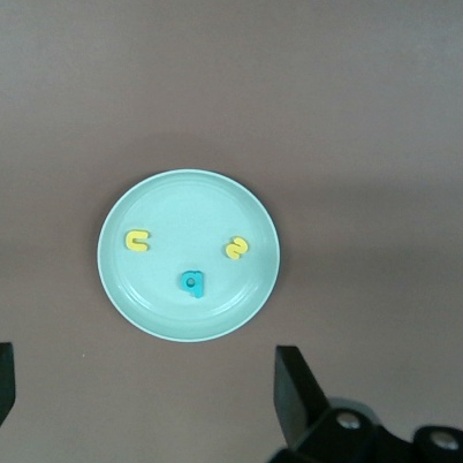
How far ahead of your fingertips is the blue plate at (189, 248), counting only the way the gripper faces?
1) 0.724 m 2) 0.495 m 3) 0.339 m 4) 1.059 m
3) 0.339 m
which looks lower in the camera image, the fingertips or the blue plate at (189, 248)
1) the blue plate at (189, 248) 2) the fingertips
2) the fingertips
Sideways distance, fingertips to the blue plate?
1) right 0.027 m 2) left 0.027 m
1) right 0.027 m
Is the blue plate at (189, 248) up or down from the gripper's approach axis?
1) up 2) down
2) down
